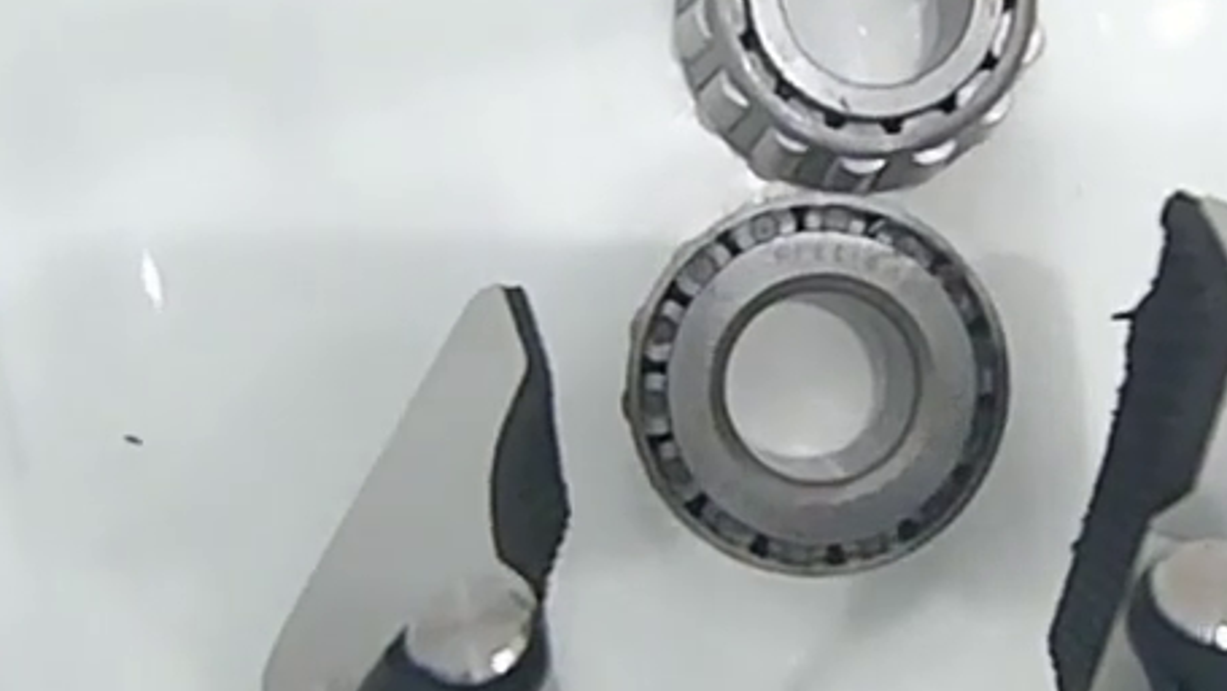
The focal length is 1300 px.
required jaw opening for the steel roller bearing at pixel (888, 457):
0.04 m
